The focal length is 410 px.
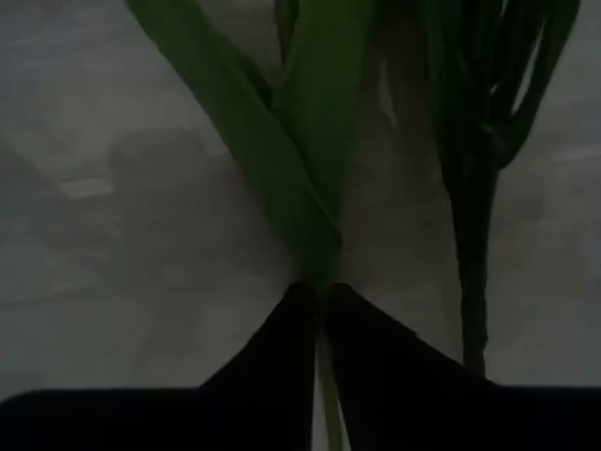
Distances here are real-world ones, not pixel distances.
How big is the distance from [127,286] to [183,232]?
23 mm

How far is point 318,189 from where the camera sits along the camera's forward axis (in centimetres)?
9.7

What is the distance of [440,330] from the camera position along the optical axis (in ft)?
0.36

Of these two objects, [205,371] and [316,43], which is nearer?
[316,43]

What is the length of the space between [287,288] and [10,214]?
2.89 inches

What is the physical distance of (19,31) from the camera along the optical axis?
0.277 ft

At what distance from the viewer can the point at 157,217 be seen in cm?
10.0

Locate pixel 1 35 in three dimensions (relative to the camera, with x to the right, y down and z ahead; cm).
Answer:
(-6.5, -4.1, 8.5)

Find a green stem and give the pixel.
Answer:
(323, 375)

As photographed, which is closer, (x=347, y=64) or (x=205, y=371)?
(x=347, y=64)

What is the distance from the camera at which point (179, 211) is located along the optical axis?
9.9cm

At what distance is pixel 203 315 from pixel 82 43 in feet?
0.23

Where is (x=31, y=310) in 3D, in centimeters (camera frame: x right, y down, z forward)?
(-7.6, 2.4, 11.0)

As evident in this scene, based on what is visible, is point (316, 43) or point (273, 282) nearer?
point (316, 43)

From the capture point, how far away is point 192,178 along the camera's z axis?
0.10m

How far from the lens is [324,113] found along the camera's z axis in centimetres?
9.1

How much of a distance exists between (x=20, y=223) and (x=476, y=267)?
0.12 m

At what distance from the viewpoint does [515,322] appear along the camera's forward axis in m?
0.11
